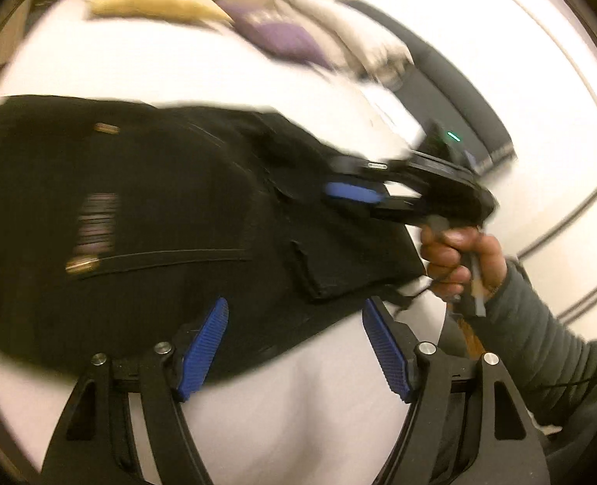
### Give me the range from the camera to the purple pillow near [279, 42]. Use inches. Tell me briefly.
From the viewpoint of this photo, the purple pillow near [279, 42] is 25.6 inches away.

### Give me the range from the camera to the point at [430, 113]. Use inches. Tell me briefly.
From the viewpoint of this photo, the point at [430, 113] is 65.3 inches away.

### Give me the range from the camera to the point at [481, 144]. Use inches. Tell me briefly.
From the viewpoint of this photo, the point at [481, 144] is 61.8 inches away.

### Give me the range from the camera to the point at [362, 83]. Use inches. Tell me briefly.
From the viewpoint of this photo, the point at [362, 83] is 58.4 inches away.

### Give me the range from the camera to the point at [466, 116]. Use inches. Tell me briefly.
From the viewpoint of this photo, the point at [466, 116] is 60.3 inches away.

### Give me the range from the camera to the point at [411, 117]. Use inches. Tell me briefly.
From the viewpoint of this photo, the point at [411, 117] is 62.5 inches away.

